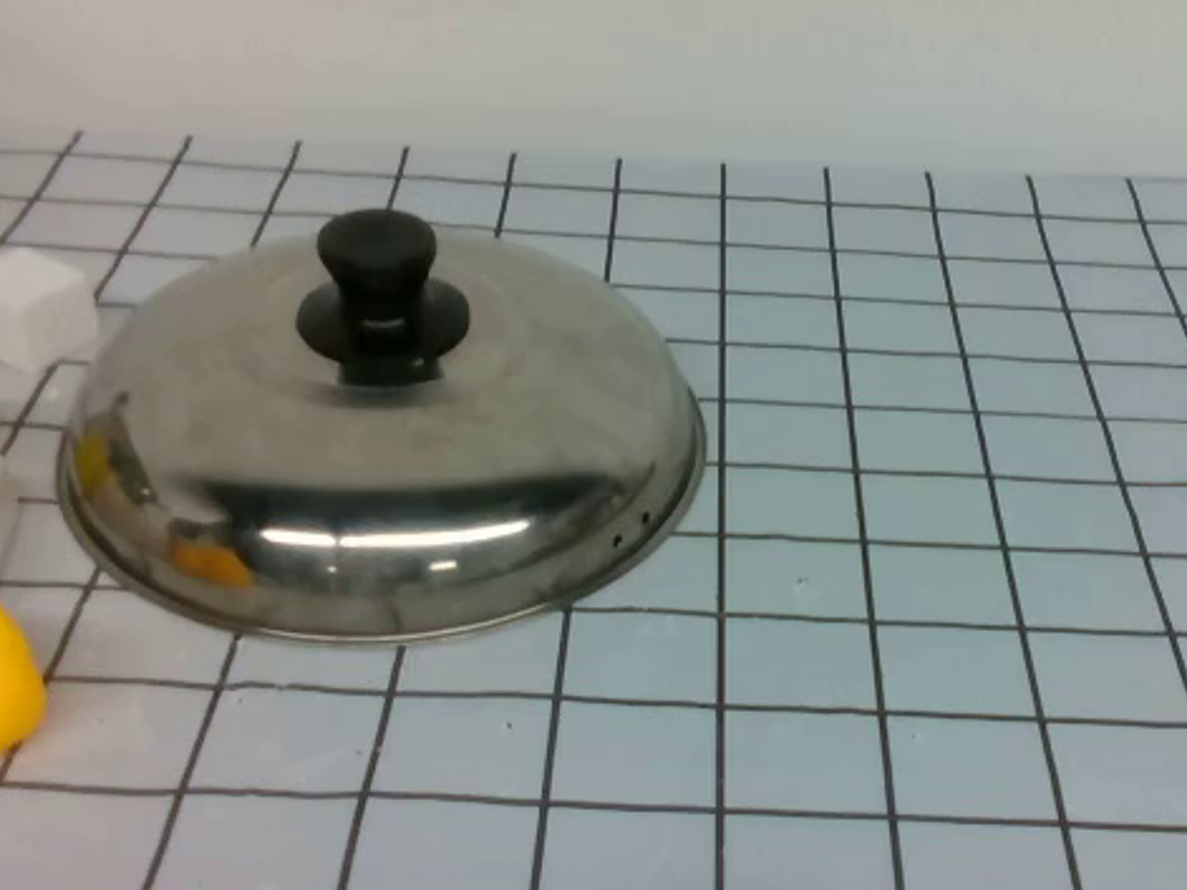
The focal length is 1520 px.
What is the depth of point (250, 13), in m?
0.695
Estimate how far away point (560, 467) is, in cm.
50.6
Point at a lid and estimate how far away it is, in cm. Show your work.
Pixel: (379, 429)
Opposite edges: (69, 426), (701, 426)
Span in pixels = 701 - 69 = 632 px
Real span ~ 21.5 cm
Depth = focal length * real span / span in pixels = 1520 * 21.5 / 632 = 51.7 cm
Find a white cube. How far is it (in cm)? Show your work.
Pixel: (26, 303)
Opposite edges: (30, 250), (30, 371)
Span in pixels = 371 - 250 = 121 px
Real span ~ 4.7 cm
Depth = focal length * real span / span in pixels = 1520 * 4.7 / 121 = 59.0 cm
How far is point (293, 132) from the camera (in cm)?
73.3
